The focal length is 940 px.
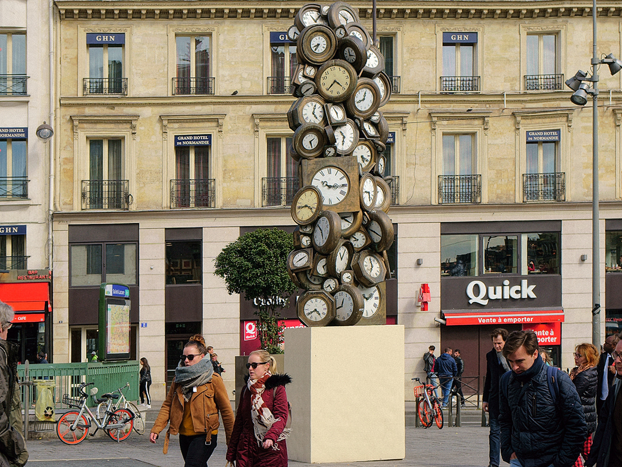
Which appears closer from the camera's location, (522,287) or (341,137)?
(341,137)

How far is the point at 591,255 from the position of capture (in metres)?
32.9

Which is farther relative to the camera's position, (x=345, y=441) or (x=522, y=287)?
(x=522, y=287)

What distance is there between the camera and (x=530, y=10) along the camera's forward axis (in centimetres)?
3329

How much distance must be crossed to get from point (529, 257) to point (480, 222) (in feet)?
6.86

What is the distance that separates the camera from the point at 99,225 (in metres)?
32.5

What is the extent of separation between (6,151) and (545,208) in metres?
18.9

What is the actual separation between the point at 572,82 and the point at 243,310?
531 inches

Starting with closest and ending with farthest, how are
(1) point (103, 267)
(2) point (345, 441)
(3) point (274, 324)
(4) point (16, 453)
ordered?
(4) point (16, 453) → (2) point (345, 441) → (3) point (274, 324) → (1) point (103, 267)

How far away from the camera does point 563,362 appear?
32165 mm

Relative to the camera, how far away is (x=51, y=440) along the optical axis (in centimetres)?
1774

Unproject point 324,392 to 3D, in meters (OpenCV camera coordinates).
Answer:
(0.19, 2.22, 13.03)

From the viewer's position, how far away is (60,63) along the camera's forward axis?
3298 centimetres

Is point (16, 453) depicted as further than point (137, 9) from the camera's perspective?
No

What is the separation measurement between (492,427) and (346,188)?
4.20 m

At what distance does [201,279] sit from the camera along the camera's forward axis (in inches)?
1276

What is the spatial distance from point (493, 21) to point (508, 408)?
1123 inches

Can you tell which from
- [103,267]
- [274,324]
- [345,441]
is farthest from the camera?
[103,267]

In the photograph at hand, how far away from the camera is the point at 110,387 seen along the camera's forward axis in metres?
18.9

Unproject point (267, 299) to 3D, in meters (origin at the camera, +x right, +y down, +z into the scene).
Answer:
(-1.24, 1.89, 26.93)

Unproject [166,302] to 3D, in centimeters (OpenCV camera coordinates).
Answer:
(-496, 239, 3228)

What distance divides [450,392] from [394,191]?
1238cm

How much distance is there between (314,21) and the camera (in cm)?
1483
